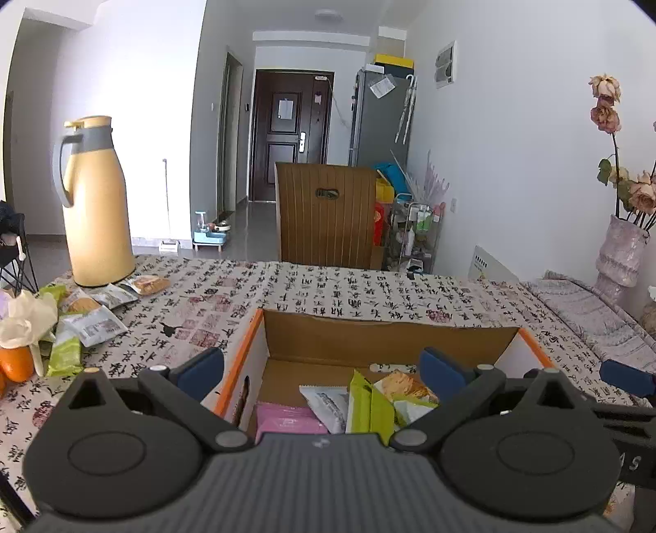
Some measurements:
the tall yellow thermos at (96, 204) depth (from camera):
417 mm
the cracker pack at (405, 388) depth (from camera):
293 mm
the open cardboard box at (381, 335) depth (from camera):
339 mm
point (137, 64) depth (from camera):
1901 mm
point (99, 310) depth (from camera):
352 mm
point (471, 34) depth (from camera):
1297 mm
